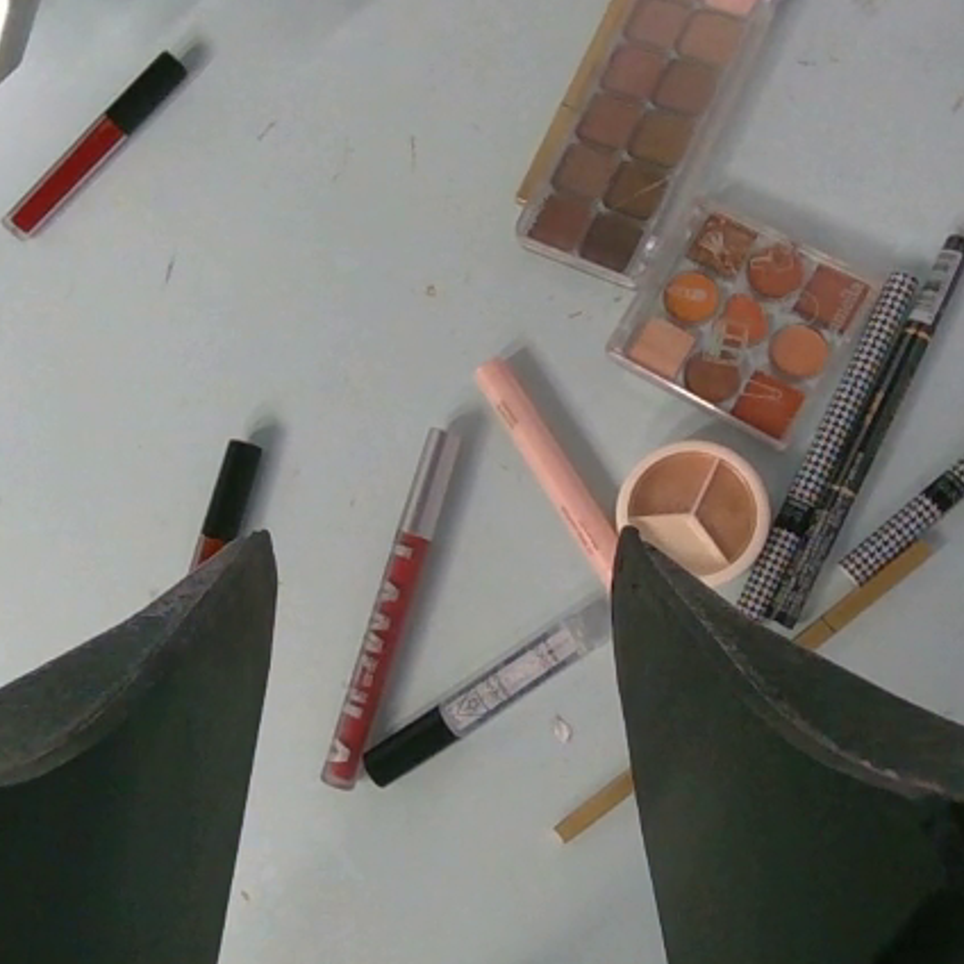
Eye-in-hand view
Input: If the camera's axes are x right, y down, z forward, what are the coordinates of the round compact relative to the camera, in millimeters?
Output: 80, 20, 324
